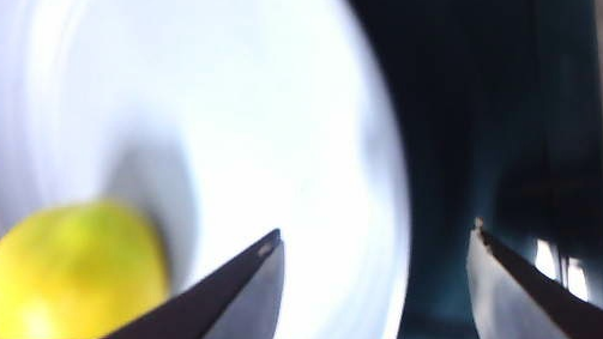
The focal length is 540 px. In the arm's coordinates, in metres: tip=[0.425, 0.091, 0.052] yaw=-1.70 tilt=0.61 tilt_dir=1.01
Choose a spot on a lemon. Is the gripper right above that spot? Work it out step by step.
Lemon: pixel (67, 272)
Where the gripper would land: (399, 258)
Error right in the picture ≈ -0.104 m
Error up in the picture ≈ -0.020 m
Picture right, in the arm's axes = (cos(yaw), sin(yaw)) = (cos(-1.70), sin(-1.70)) = (-0.129, -0.992)
Picture up, in the arm's axes = (-sin(yaw), cos(yaw)) = (0.992, -0.129)
Move = error right · picture right + error up · picture up = -0.104 · (-0.129, -0.992) + (-0.020) · (0.992, -0.129) = (-0.006, 0.106) m
Goal = tip + move = (0.425, 0.091) + (-0.006, 0.106) = (0.419, 0.197) m
Length of the move = √((-0.006)² + 0.106²) = 0.106 m
Lined up (within 0.02 m)? 0.106 ≥ 0.02, so no
